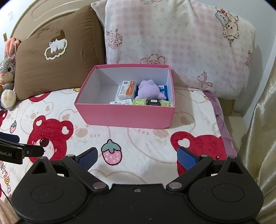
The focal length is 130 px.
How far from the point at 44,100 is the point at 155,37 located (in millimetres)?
575

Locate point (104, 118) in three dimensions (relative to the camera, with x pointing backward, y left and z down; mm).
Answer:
(-383, 100, -2)

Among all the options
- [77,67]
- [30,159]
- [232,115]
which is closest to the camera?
[30,159]

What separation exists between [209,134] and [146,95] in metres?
0.244

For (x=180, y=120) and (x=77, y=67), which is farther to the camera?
(x=77, y=67)

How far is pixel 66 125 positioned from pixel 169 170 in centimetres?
38.8

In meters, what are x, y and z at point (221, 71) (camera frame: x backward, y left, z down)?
(-0.396, -0.328, -0.185)

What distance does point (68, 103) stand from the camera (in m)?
0.490

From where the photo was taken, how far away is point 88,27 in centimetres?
36.6

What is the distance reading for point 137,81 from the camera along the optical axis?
1.640 ft

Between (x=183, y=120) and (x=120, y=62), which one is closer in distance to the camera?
(x=183, y=120)

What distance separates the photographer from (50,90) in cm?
54.2

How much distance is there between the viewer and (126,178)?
0.317 metres

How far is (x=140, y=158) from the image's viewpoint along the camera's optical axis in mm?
352

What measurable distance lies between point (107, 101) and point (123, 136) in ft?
0.543

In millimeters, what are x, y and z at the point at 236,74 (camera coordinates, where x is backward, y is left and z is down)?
(-381, -403, -182)

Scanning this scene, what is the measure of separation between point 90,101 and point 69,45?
25.3cm

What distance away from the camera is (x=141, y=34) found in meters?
0.372

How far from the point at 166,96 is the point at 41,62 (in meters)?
0.592

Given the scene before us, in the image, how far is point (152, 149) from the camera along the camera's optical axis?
36.4 cm

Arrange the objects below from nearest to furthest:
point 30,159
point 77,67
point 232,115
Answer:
point 30,159
point 77,67
point 232,115

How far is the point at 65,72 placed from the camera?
1.547 ft
